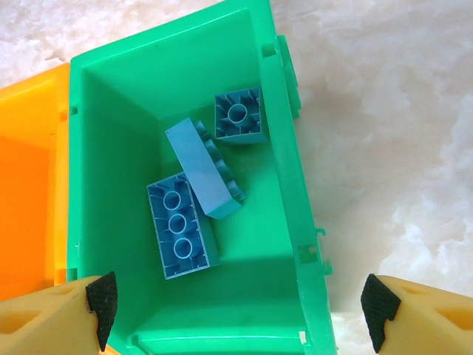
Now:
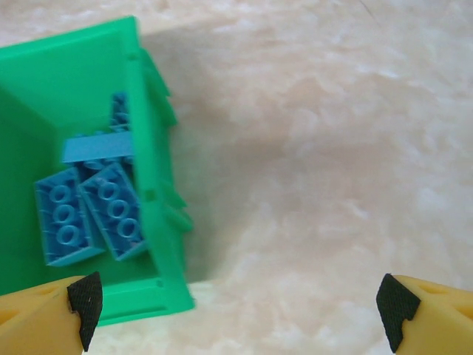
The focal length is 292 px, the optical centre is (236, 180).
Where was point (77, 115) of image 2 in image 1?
[181, 105]
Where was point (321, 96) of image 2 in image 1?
out of view
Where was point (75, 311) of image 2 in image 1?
on the gripper
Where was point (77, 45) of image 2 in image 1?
[193, 33]
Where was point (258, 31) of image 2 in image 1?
out of view
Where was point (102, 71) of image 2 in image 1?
[216, 59]
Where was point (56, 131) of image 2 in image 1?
[159, 122]
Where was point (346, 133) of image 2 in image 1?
out of view
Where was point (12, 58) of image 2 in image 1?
[122, 54]
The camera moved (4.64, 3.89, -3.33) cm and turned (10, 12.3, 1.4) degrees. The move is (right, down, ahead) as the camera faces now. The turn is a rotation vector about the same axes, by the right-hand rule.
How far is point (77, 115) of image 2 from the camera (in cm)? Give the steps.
Match in image 1: (181, 105)
Lens distortion: small
With the camera's turn undone = (181, 105) rotated by (-10, -12.3, -1.4) degrees = (114, 157)
Shift in y = 157 − 115 = 42 px
Pixels from centre = 157 − 180 = -23 px
Depth = (focal length × move down − pixels from centre × move ahead) / shift = (292 × 3.89 − (-23) × (-3.33)) / 42 = (1135.88 − 76.59) / 42 = 1059.29 / 42 = 25.2 cm
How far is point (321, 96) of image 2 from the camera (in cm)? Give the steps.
Match in image 1: out of view, so can't triangulate
Estimated depth ≈ 23.9 cm
